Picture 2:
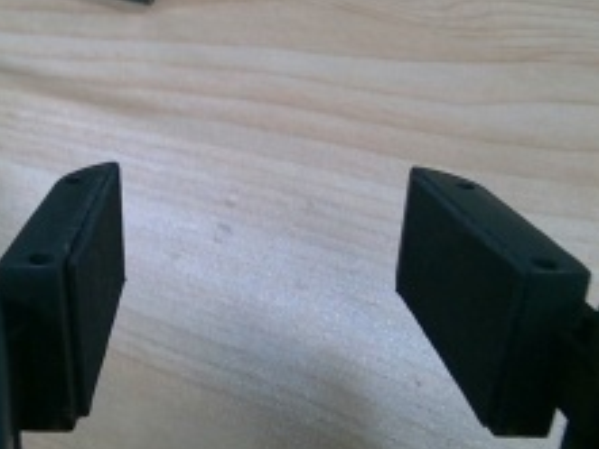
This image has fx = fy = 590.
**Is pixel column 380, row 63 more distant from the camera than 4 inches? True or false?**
true

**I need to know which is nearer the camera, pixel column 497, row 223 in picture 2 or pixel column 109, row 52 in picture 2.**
pixel column 497, row 223 in picture 2

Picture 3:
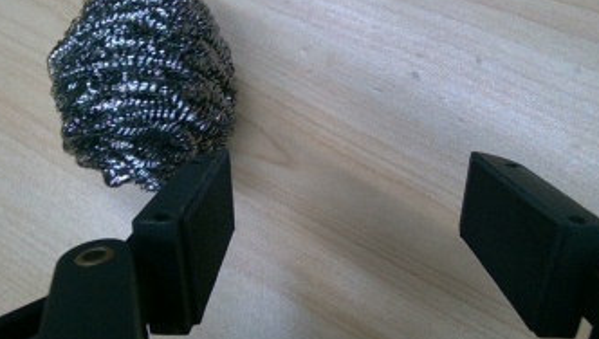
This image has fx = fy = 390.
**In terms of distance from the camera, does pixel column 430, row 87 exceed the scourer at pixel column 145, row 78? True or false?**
true

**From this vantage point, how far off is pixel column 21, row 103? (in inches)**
6.3 inches

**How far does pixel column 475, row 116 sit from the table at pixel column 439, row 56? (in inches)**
1.0 inches

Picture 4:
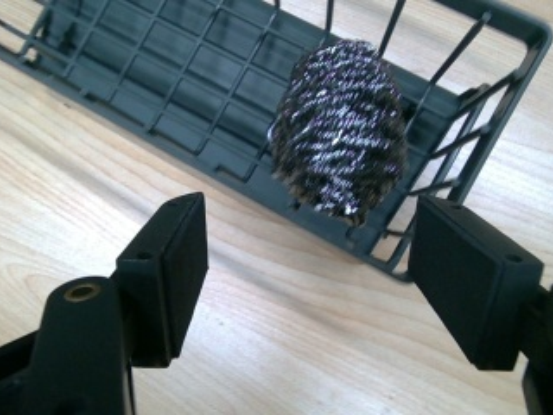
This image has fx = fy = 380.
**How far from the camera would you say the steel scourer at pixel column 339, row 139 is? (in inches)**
5.0 inches

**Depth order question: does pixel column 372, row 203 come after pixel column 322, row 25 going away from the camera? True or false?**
false

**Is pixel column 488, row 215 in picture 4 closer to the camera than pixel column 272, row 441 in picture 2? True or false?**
false

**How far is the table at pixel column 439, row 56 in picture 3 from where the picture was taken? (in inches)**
5.4 inches

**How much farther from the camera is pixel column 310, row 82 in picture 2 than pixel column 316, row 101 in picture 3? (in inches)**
1.1 inches

